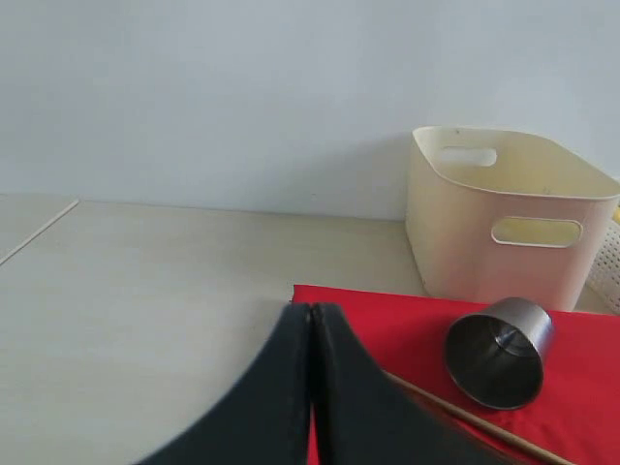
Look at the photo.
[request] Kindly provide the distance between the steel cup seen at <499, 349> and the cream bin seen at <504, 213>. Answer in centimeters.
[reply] 12 cm
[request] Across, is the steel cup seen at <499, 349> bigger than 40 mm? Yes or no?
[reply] yes
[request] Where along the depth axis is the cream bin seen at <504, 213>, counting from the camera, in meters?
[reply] 0.43 m
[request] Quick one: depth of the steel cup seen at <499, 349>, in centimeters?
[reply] 41 cm
